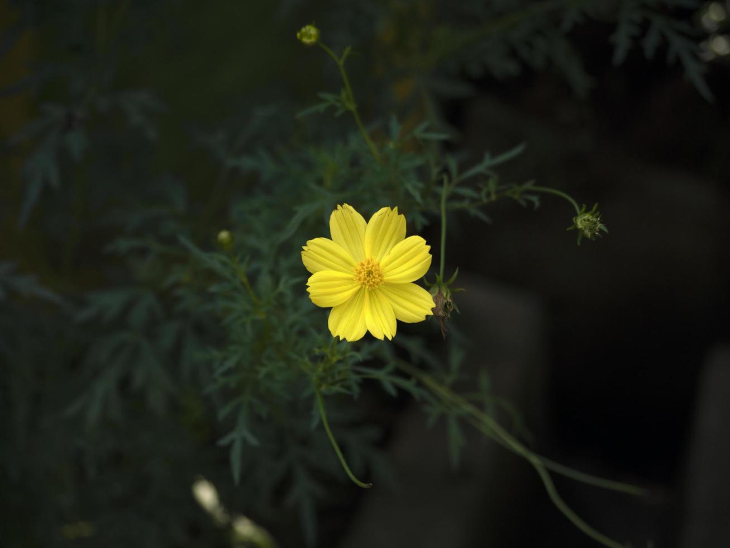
quick q: the yellow petal at column 349, row 231 under 30 cm from the cam? Return a boolean.
False
Tell me how far it is between point column 409, row 259 and the yellow petal at column 349, row 231. Use centimetres. A rough figure will do. Digits only.
3
What depth would a depth sensor at the camera report for the green stem at column 352, row 103, in centimetres? A rough figure will do. Digits only.
47
What is the depth value of point column 357, row 267, in centimetres? A rough figure will do. Digits only.
44
Is point column 407, row 294 nearer to the camera than point column 41, row 163, or the other way round?
point column 407, row 294
What is the direct line distance between point column 41, row 163 and the green stem at column 352, row 103, in centimetres? A rough figure will do. Digits only.
21
Report the depth value at point column 409, row 259. Use centimetres. A rough figure will do. Digits only.
42
